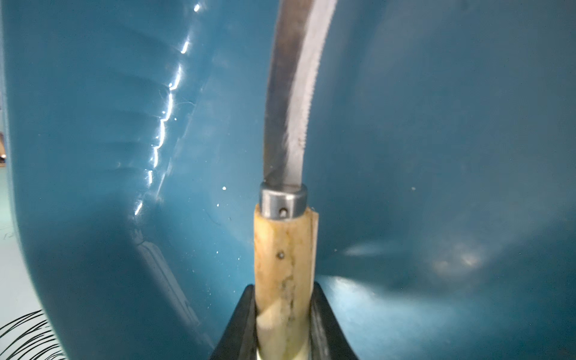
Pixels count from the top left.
Work out how much the end effector should move sideways and vertically to point at the pale wooden handle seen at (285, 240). Answer: In its own frame, the gripper should go toward the pale wooden handle by 0.0 cm to the right and 4.2 cm up.
How far are the gripper fingertips from the grey serrated blade? Answer: From the fingertips, the distance to the grey serrated blade comes to 6.7 cm.
The pale wooden handle is how far from the camera? Answer: The photo places the pale wooden handle at a depth of 6.5 cm.
